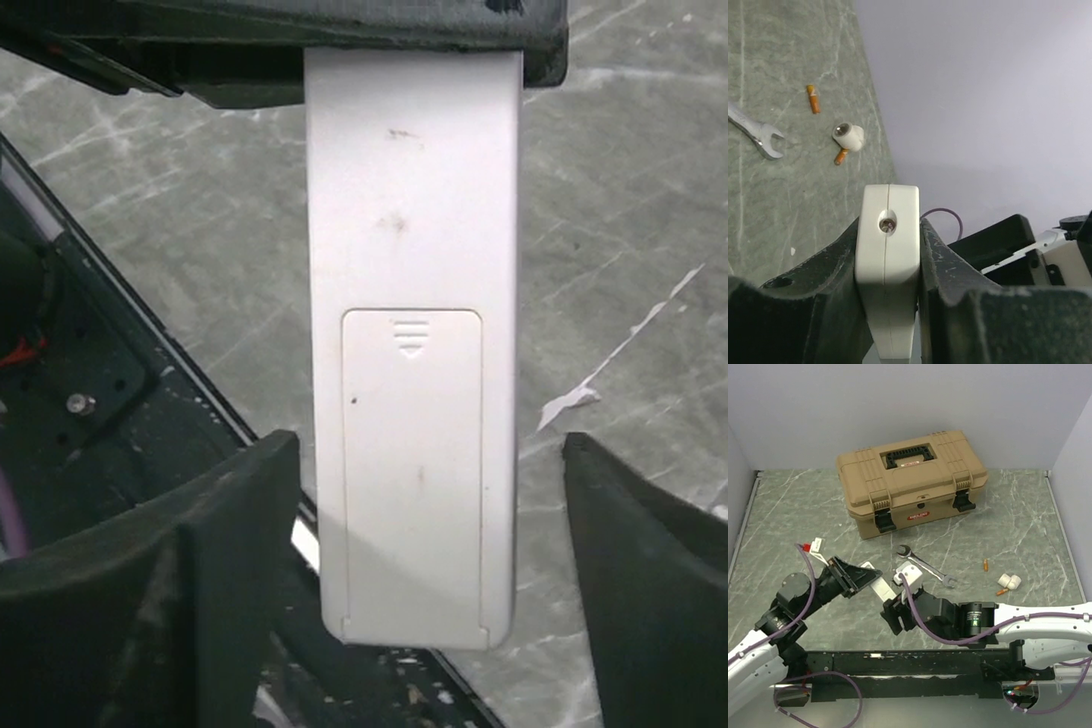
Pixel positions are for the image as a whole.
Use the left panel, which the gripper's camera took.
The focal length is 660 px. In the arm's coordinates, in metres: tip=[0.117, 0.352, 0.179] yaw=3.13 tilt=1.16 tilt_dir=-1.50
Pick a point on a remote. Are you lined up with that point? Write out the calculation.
Remote: at (413, 182)
Where the gripper would land, going straight down: (427, 443)
Gap right in the picture ≈ 0.009 m (measured parallel to the ground, though from here the point appears left of the landing spot)
Gap up in the picture ≈ 0.033 m
Picture right, in the arm's axes = (cos(yaw), sin(yaw)) = (cos(3.13), sin(3.13)) = (-1.000, 0.012)
Picture up, in the arm's axes = (-sin(yaw), cos(yaw)) = (-0.012, -1.000)
Move = gap right × picture right + gap up × picture up = 0.009 × (-1.000, 0.012) + 0.033 × (-0.012, -1.000) = (-0.009, -0.033) m
Target = tip + move = (0.117, 0.352) + (-0.009, -0.033) = (0.108, 0.319) m
Length of the move = √((-0.009)² + (-0.033)²) = 0.034 m
Lined up (within 0.02 m)? 0.034 ≥ 0.02, so no
